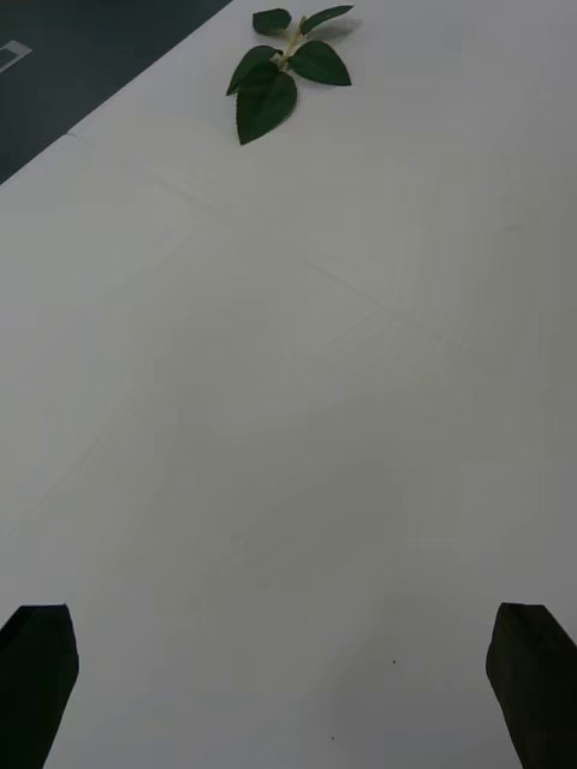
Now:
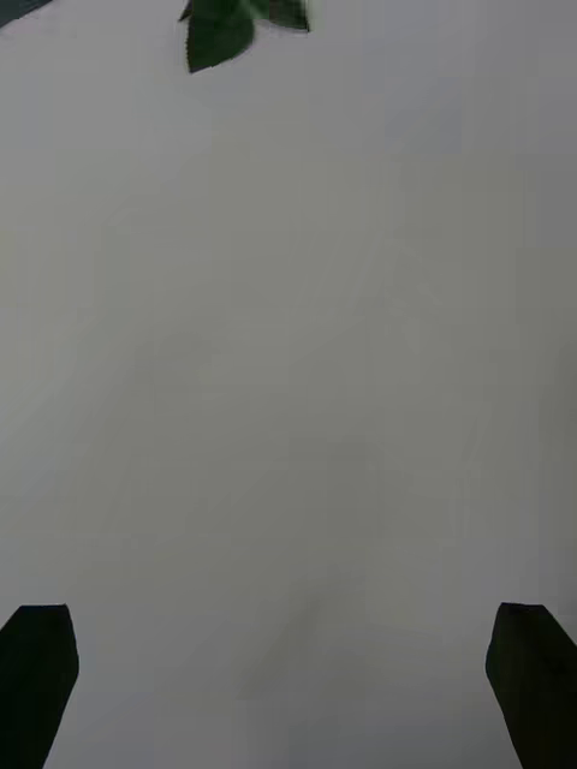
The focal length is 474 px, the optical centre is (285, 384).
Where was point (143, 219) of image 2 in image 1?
[213, 297]
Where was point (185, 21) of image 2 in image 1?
[233, 95]
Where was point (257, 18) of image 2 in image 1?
[300, 80]
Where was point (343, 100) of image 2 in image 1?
[390, 154]
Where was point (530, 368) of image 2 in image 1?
out of view
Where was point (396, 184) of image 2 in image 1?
[451, 235]
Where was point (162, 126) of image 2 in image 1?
[221, 202]
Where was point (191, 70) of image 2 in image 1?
[242, 142]
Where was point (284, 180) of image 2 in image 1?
[341, 244]
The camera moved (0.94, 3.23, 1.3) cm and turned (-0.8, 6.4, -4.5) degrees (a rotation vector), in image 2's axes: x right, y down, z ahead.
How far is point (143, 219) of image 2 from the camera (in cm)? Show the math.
Match in image 1: (213, 297)
Lens distortion: small
With the camera's turn undone = (213, 297) rotated by (0.8, -6.4, 4.5) degrees = (165, 280)
Shift in y = 280 − 219 = 61 px
Pixels from centre = 280 − 384 = -104 px
Depth = (focal length × move down − pixels from centre × move ahead) / shift = (474 × 3.23 − (-104) × 1.3) / 61 = (1531.02 − (-135.2)) / 61 = 1666.22 / 61 = 27.3 cm
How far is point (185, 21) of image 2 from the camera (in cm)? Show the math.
Match in image 1: (233, 95)
Lens distortion: too large to triangulate
Depth by eye ≈ 34.7 cm
